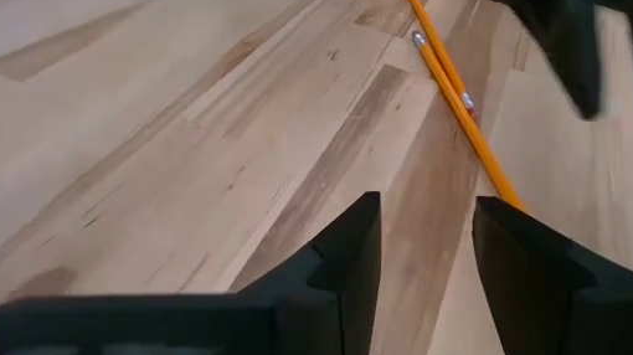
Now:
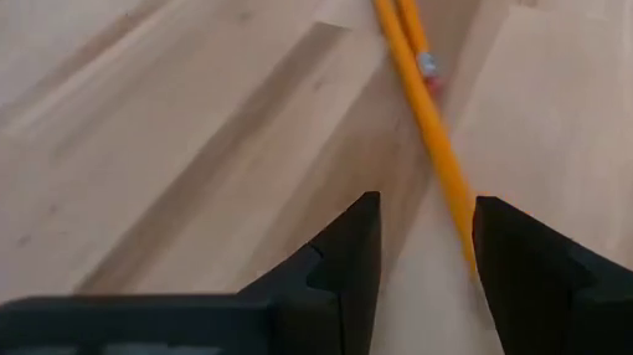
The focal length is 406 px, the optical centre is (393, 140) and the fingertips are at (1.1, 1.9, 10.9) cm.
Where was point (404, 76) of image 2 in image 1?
[453, 106]
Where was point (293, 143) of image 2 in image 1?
[392, 141]
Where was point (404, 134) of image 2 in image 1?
[459, 142]
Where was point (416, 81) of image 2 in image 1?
[462, 110]
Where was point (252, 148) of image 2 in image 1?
[366, 141]
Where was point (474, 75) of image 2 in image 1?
[494, 111]
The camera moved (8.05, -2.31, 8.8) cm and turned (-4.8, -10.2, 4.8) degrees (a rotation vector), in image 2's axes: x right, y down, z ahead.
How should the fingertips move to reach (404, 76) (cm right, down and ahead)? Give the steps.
In image 1: (453, 106)
Lens distortion: small
Without the rotation = (453, 106) rotated by (4.8, 10.2, -4.8) degrees = (526, 61)
Shift in x = 526 - 404 = 122 px
Pixels from centre = 526 - 393 = 133 px
Depth = (focal length · move right - pixels from centre · move ahead) / shift = (406 · 8.05 - 133 · 8.8) / 122 = (3268.3 - 1170.4) / 122 = 2097.9 / 122 = 17.2 cm
Right of the camera = (x - centre x) · depth / focal length = (404 - 393) · 17.2 / 406 = 0.5 cm
Down from the camera = (y - centre y) · depth / focal length = (76 - 140) · 17.2 / 406 = -2.7 cm
Offset = (right, down, depth) - fingertips = (0.5, -2.7, 17.2) - (1.1, 1.9, 10.9) = (-0.6, -4.6, 6.3) cm
Would closing now pinch that exact spot? no
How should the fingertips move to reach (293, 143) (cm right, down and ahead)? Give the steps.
In image 1: (392, 141)
Lens distortion: small
Without the rotation = (392, 141) rotated by (4.8, 10.2, -4.8) degrees = (464, 104)
Shift in x = 464 - 293 = 171 px
Pixels from centre = 464 - 393 = 71 px
Depth = (focal length · move right - pixels from centre · move ahead) / shift = (406 · 8.05 - 71 · 8.8) / 171 = (3268.3 - 624.8) / 171 = 2643.5 / 171 = 15.5 cm
Right of the camera = (x - centre x) · depth / focal length = (293 - 393) · 15.5 / 406 = -3.8 cm
Down from the camera = (y - centre y) · depth / focal length = (143 - 140) · 15.5 / 406 = 0.1 cm
Offset = (right, down, depth) - fingertips = (-3.8, 0.1, 15.5) - (1.1, 1.9, 10.9) = (-4.9, -1.8, 4.6) cm
Would closing now pinch that exact spot? no
